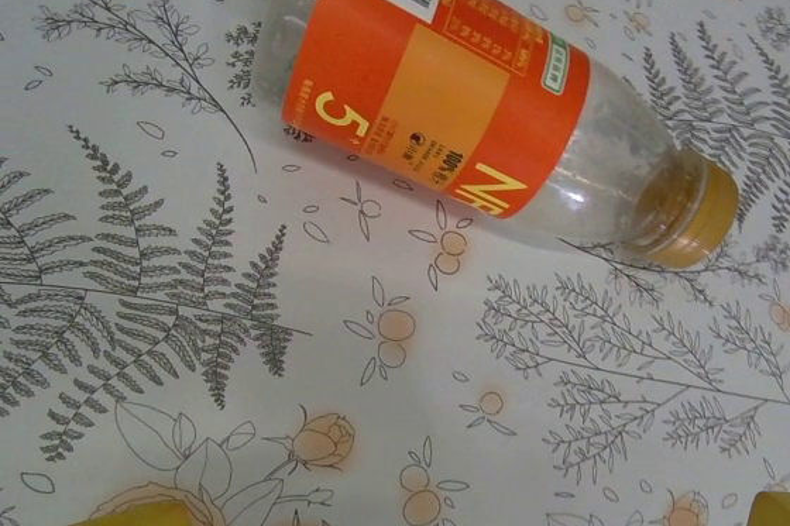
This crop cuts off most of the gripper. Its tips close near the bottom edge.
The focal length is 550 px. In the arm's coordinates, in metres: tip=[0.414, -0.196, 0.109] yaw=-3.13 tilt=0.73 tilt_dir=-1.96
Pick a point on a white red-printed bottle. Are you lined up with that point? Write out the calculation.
White red-printed bottle: pixel (428, 79)
Going straight down, the gripper lands at: (372, 487)
Gap right in the image ≈ 0.001 m
Gap up in the image ≈ 0.106 m
Image right, in the arm's axes = (cos(yaw), sin(yaw)) = (cos(-3.13), sin(-3.13)) = (-1.000, -0.012)
Image up, in the arm's axes = (-sin(yaw), cos(yaw)) = (0.012, -1.000)
Move = gap right × image right + gap up × image up = 0.001 × (-1.000, -0.012) + 0.106 × (0.012, -1.000) = (0.000, -0.106) m
Goal = tip + move = (0.414, -0.196) + (0.000, -0.106) = (0.414, -0.302) m
Length of the move = √(0.000² + (-0.106)²) = 0.106 m
Lined up (within 0.02 m)? 0.106 ≥ 0.02, so no
